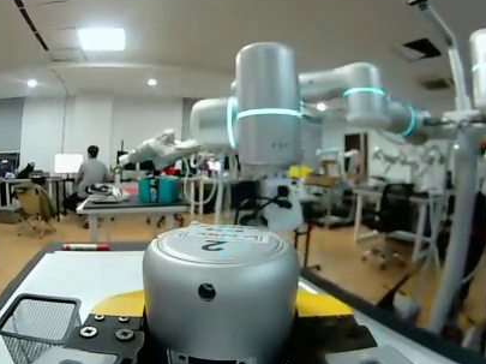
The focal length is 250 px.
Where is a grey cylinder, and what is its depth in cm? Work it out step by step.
Pixel: (265, 69)
Edges: (239, 107), (299, 107)
Size in pixels = 299 − 239 = 60 px
True size ≈ 8.8 cm
Distance from the camera = focal length × true size ÷ size in pixels = 250 × 8.8 ÷ 60 = 36.7 cm
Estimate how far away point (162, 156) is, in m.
1.680
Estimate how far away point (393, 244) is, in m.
2.924
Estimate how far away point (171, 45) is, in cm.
302.3
